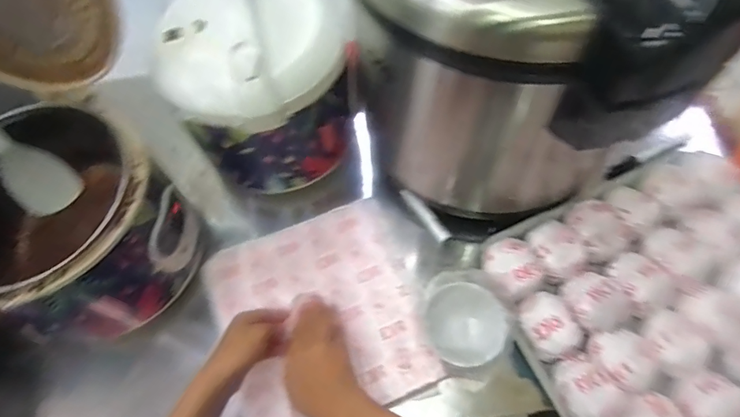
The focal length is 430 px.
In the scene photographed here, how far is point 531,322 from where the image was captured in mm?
541

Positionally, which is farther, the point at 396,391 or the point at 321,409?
the point at 396,391

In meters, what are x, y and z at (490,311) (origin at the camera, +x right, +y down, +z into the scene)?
(0.149, 0.127, 0.536)

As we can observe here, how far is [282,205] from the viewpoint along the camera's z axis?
0.742 meters

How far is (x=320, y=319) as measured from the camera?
1.737ft

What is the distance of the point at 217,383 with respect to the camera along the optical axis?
0.456 metres

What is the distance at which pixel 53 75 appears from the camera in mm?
522

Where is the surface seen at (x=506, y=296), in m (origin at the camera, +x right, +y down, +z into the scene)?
(0.172, 0.111, 0.545)

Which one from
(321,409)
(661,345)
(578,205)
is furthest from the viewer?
(578,205)

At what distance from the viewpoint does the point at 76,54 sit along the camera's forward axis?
0.501 m

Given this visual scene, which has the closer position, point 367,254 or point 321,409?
point 321,409

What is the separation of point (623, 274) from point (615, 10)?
364mm

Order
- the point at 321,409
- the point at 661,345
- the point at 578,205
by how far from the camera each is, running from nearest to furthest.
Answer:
1. the point at 321,409
2. the point at 661,345
3. the point at 578,205

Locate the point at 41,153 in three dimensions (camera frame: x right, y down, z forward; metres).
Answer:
(-0.420, -0.070, 0.555)

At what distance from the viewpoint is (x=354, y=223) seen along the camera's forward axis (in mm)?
648

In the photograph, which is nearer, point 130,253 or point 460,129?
point 130,253

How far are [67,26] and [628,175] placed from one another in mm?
749

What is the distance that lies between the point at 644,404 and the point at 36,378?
890mm

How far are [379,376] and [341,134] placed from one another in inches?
13.05

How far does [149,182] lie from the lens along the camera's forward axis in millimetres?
488

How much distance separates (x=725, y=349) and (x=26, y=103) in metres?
0.895

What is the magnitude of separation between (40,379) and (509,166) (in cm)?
81.8

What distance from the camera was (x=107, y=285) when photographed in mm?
483
